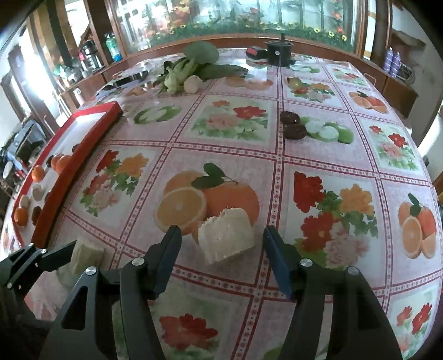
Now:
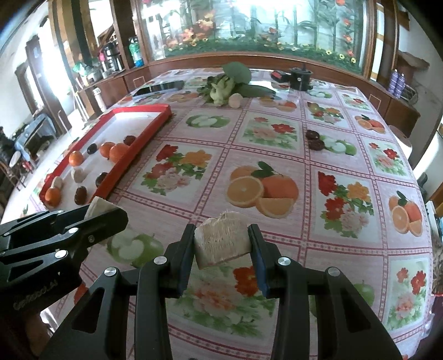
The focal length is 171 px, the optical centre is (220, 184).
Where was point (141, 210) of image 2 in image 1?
[78, 235]
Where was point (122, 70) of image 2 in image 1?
[101, 67]
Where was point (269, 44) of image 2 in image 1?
[251, 24]
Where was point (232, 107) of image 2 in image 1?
[188, 92]
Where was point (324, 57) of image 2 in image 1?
[312, 35]
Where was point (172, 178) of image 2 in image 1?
[105, 193]
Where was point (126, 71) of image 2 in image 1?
[105, 67]
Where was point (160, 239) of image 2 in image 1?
hidden
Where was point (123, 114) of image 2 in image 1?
[82, 117]
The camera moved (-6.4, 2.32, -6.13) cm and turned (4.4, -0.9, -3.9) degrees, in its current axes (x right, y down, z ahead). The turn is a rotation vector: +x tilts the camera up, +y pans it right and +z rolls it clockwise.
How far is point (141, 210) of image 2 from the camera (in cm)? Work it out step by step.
In image 1: (78, 235)
Lens distortion: too large to triangulate
Depth by eye ≈ 19.7 cm
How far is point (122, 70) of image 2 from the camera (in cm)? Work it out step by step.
In image 1: (101, 67)
Lens distortion: too large to triangulate
Depth by eye ≈ 116.9 cm
